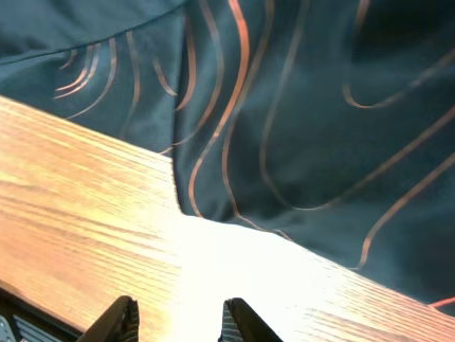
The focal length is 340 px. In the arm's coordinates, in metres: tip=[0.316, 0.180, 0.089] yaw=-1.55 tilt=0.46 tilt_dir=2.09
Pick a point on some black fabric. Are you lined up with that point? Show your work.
Black fabric: pixel (328, 109)
Spot straight below the gripper: (252, 168)
Gap right in the image ≈ 0.025 m
Gap up in the image ≈ 0.031 m
Image right, in the arm's axes = (cos(yaw), sin(yaw)) = (cos(-1.55), sin(-1.55)) = (0.021, -1.000)
Image up, in the arm's axes = (-sin(yaw), cos(yaw)) = (1.000, 0.021)
Move = gap right * image right + gap up * image up = 0.025 * (0.021, -1.000) + 0.031 * (1.000, 0.021) = (0.032, -0.024) m
New position = tip + move = (0.316, 0.180) + (0.032, -0.024) = (0.348, 0.156) m
Length of the move = sqrt(0.032^2 + (-0.024)^2) = 0.040 m
Lined up (within 0.02 m)? 0.040 >= 0.02, so no
